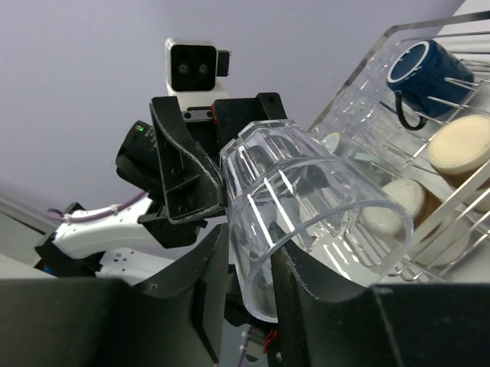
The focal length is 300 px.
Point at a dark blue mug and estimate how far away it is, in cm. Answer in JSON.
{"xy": [417, 74], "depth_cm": 41.3}
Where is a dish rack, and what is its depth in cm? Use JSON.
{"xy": [467, 45], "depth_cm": 51.7}
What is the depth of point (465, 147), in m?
0.28
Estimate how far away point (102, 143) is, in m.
0.69
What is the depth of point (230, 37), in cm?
61.9
